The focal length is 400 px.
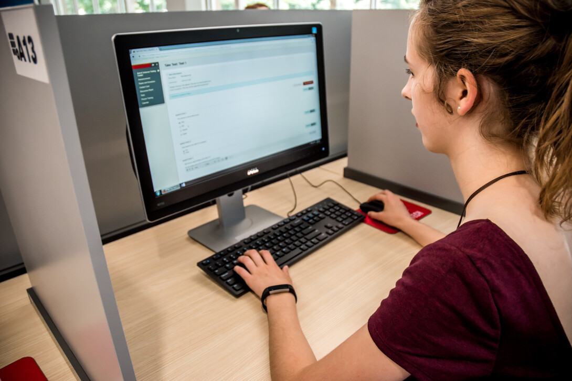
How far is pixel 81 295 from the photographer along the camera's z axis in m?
0.49

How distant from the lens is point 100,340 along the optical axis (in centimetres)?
49

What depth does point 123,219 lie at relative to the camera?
1.03 metres

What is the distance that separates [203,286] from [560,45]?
2.33 ft

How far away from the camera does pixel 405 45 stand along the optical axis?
108cm

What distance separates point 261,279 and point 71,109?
513 millimetres

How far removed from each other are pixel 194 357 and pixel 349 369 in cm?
26

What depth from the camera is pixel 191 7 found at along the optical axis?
4.16 m

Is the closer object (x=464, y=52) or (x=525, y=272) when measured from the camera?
(x=525, y=272)

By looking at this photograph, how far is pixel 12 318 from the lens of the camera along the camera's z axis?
0.76 meters

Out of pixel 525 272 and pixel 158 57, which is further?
pixel 158 57

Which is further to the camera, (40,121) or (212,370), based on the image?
(212,370)

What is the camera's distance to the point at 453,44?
2.00 feet

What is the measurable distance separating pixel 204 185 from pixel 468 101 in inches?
21.4

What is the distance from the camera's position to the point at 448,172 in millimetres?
1088

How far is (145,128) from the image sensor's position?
76cm

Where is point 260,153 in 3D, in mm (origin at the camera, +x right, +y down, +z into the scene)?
(-62, -89, 970)

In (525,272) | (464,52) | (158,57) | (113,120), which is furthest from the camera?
(113,120)

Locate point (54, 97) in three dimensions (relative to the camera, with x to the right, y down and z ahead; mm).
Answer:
(-193, -78, 338)

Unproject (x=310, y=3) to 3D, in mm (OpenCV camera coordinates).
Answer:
(223, -1669, 3613)

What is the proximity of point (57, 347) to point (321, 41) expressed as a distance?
2.86ft

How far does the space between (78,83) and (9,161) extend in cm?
33

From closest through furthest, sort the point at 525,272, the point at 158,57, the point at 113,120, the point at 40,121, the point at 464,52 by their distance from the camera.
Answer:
1. the point at 40,121
2. the point at 525,272
3. the point at 464,52
4. the point at 158,57
5. the point at 113,120
